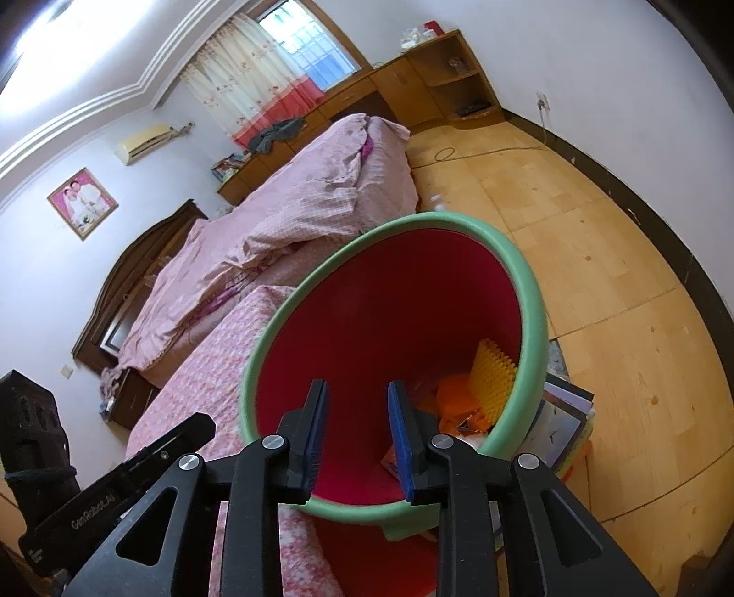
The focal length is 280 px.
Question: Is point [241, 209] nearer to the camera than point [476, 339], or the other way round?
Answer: point [476, 339]

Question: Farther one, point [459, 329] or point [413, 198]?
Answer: point [413, 198]

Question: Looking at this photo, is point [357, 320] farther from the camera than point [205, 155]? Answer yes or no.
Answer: no

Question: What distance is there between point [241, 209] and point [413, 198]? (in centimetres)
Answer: 140.9

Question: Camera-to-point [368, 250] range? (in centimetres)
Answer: 27.4

